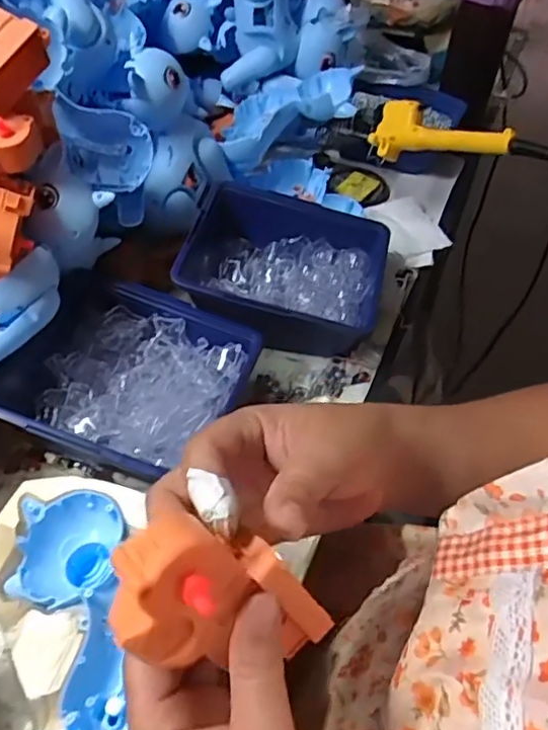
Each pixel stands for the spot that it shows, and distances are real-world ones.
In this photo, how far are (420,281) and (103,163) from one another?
1.018 feet

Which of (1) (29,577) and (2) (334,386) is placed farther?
(2) (334,386)

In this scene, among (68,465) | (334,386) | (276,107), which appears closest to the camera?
(68,465)

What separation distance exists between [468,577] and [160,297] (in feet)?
1.03

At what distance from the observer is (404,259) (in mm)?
594

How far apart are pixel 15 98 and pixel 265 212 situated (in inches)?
9.01

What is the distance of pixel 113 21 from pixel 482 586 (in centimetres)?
60.4

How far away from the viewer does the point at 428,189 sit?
2.252ft

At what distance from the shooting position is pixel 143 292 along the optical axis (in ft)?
1.58

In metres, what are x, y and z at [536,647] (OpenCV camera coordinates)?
(0.097, 0.105, 0.225)

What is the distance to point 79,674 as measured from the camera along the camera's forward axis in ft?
1.06

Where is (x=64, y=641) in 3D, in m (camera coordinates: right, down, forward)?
(-0.116, 0.153, 0.332)

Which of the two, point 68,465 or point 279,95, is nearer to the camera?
point 68,465

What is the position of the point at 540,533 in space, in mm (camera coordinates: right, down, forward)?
(109, 69, 250)

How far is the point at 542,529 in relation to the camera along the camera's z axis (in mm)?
251

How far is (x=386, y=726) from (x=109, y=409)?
283 mm

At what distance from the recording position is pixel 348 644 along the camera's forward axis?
40.1 centimetres

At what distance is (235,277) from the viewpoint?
0.55 metres

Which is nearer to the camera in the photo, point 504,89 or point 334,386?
point 334,386

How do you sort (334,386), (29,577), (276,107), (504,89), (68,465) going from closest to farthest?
(29,577) → (68,465) → (334,386) → (276,107) → (504,89)

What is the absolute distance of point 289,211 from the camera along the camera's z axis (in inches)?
22.27

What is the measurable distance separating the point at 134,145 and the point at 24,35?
0.12 metres

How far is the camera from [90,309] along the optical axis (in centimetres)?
49.7
